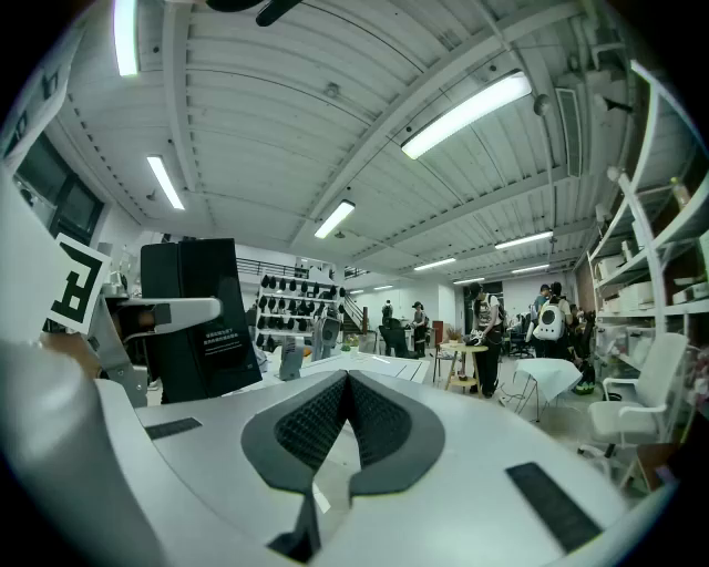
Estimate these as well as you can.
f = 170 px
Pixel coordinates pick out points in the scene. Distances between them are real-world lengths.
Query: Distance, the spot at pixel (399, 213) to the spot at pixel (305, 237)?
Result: 7.3 ft
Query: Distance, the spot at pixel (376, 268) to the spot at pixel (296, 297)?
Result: 8.5 ft
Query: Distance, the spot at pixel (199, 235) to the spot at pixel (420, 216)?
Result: 15.3 ft
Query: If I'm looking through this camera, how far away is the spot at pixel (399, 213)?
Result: 9.0 ft
